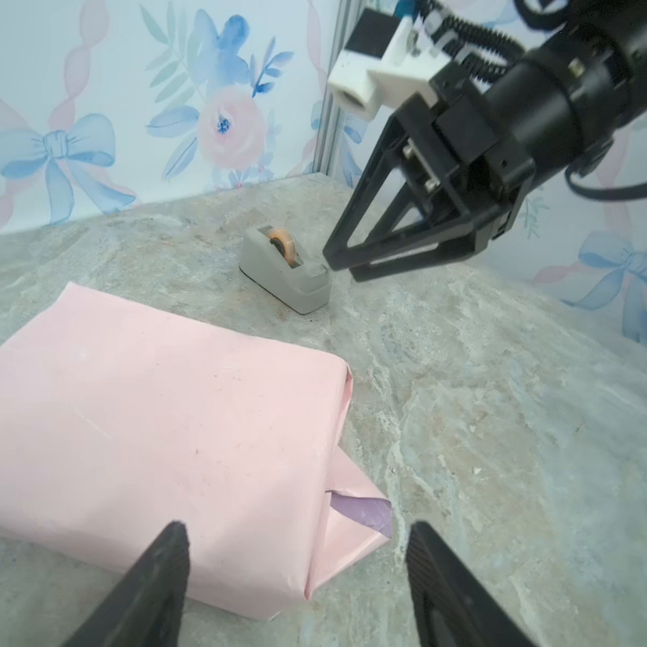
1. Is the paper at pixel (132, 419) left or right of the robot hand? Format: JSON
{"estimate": "left"}
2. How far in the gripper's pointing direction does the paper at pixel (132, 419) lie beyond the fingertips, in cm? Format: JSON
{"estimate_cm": 9.9}
